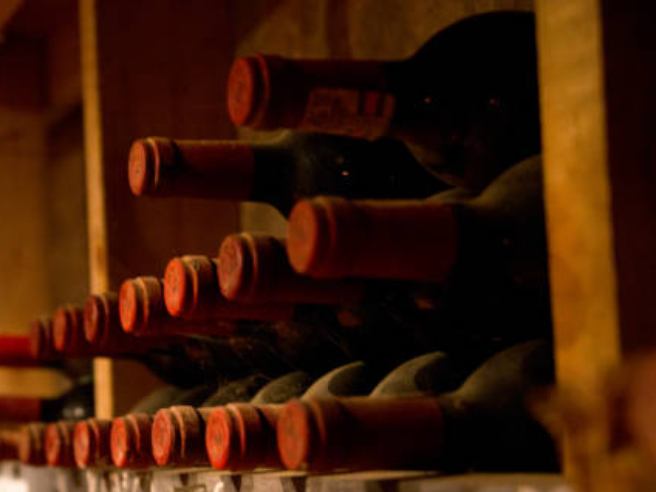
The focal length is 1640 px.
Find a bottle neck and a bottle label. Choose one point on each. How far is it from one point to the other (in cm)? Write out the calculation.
Bottle neck: at (373, 239), depth ≈ 60.3 cm
Bottle label: at (348, 112), depth ≈ 65.0 cm
Offset in the image plane ≈ 5.3 cm
Depth offset = 65.0 - 60.3 = 4.7 cm
Straight-line distance = √(offset in the image plane² + depth offset²) = √(5.3² + 4.7²) = 7.1 cm
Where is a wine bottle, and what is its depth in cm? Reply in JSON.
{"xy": [276, 169], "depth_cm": 75.1}
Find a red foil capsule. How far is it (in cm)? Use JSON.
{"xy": [274, 276], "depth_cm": 66.7}
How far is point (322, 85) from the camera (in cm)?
63.9
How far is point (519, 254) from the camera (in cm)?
64.2
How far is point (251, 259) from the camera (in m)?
0.67
